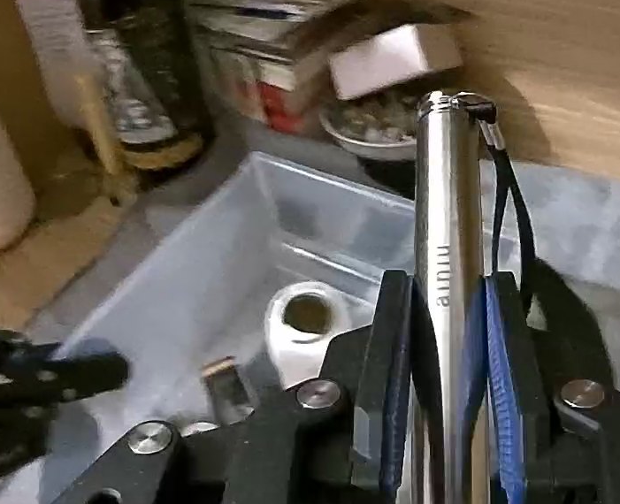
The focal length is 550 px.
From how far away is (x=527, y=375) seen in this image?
8.3 centimetres

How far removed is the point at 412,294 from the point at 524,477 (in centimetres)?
5.2

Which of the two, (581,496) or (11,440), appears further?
(11,440)

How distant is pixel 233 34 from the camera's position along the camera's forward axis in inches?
13.76

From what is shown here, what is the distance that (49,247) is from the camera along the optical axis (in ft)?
1.387

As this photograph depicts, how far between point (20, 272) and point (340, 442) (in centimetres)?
40.7

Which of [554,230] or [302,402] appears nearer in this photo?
[302,402]

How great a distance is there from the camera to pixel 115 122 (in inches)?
14.34

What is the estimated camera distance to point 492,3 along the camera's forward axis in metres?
0.347

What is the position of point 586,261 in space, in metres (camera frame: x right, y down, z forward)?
(0.166, 0.010, 0.301)

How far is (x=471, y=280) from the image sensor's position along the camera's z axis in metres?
0.110

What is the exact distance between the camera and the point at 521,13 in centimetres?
33.8

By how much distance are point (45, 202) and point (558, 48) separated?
0.456 m

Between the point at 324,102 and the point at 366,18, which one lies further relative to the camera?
the point at 324,102

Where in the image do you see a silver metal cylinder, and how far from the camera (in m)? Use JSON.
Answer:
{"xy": [453, 279], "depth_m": 0.110}

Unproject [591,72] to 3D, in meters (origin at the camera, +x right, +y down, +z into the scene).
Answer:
(0.198, -0.125, 0.335)

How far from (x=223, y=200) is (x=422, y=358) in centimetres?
20.6

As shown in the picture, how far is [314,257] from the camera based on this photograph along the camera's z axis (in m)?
0.336
